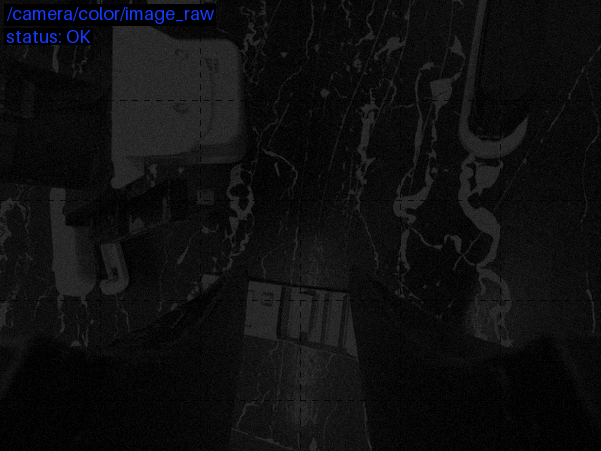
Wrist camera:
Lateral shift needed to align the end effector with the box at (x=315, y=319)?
right: 9 millimeters
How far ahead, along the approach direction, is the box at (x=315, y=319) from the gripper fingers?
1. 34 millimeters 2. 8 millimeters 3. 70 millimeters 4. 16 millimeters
1.
